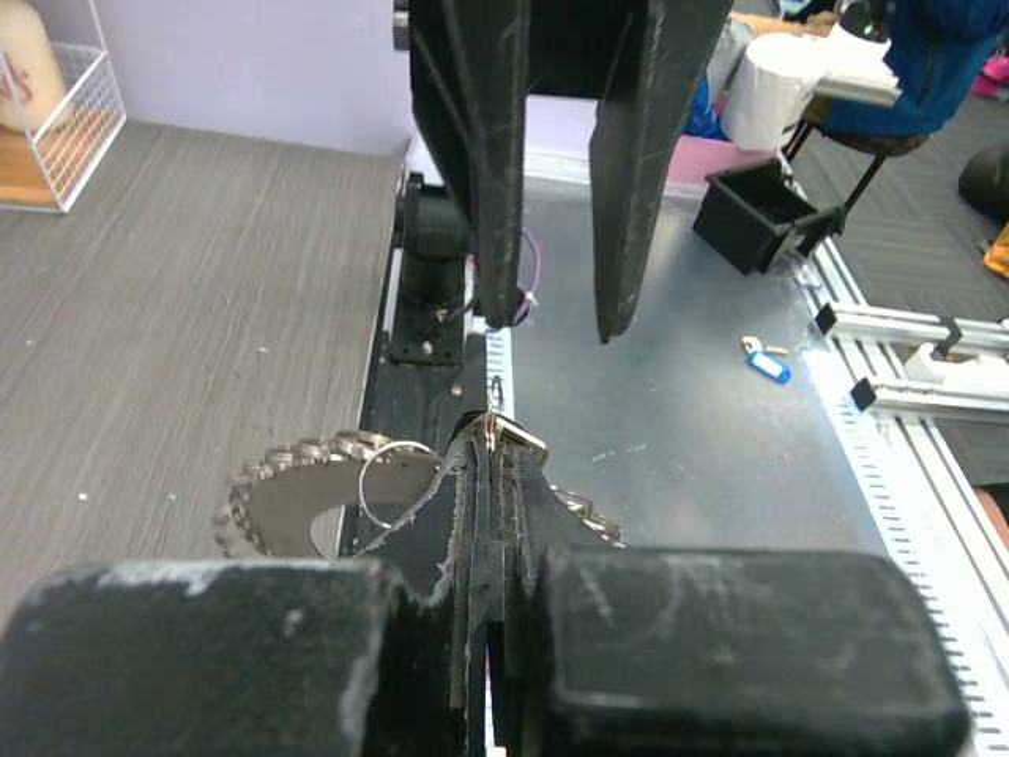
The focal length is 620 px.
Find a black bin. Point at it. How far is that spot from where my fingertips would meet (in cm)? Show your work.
Where the fingertips would meet: at (491, 457), depth ≈ 14.9 cm
Black bin: at (751, 216), depth ≈ 71.8 cm
Ahead = object depth - fingertip depth = 71.8 - 14.9 = 56.9 cm
Right of the fingertips ≈ 29.0 cm
Down from the fingertips ≈ -21.1 cm
Straight-line distance = sqrt(ahead^2 + right^2 + down^2) = sqrt(56.9^2 + 29.0^2 + (-21.1)^2) = 67.3 cm
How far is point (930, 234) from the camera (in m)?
2.49
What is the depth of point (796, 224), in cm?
69.6
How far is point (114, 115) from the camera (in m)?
0.74
